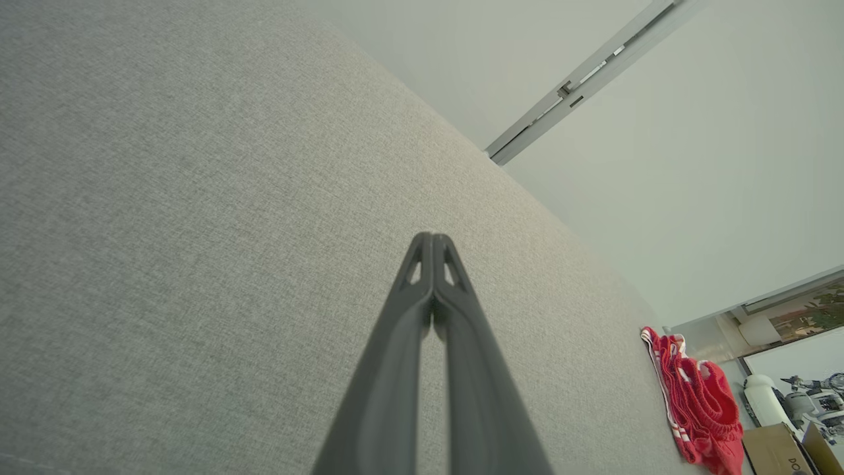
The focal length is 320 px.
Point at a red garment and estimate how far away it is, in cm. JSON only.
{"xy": [701, 408], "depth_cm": 42.4}
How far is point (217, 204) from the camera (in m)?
0.192
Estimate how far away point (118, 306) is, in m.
0.143
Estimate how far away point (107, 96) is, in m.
0.180
